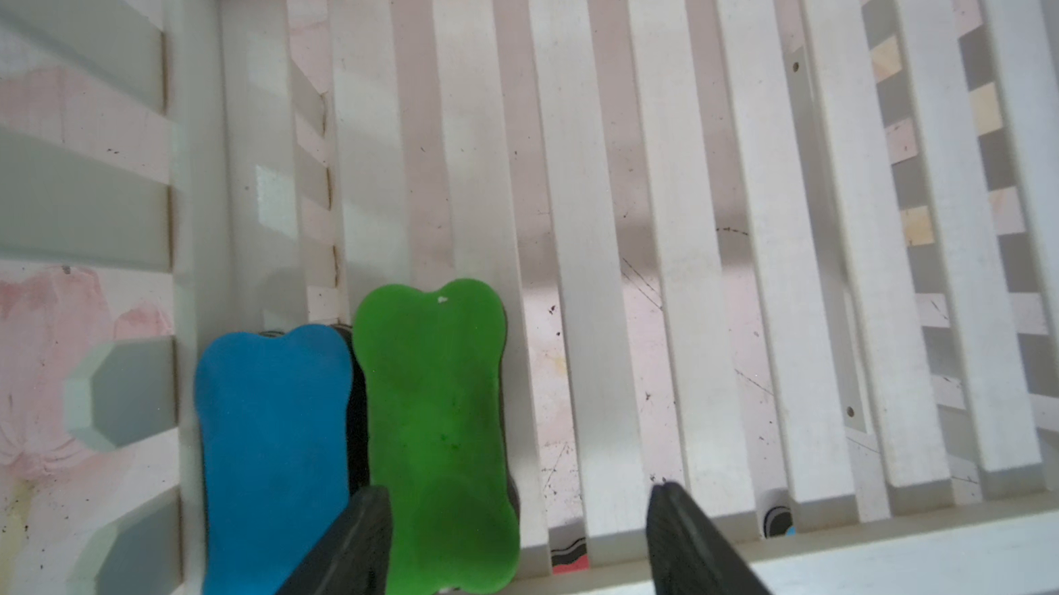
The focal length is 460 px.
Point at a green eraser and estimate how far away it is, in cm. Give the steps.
Location: (427, 338)
Edge pixels: (368, 446), (502, 435)
Span in pixels = sqrt((502 - 368)^2 + (446 - 435)^2) = 134 px
True span ≈ 3.3 cm
Distance = focal length * true span / span in pixels = 460 * 3.3 / 134 = 11.3 cm
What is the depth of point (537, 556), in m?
0.13
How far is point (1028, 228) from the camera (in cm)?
14.7
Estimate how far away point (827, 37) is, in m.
0.15
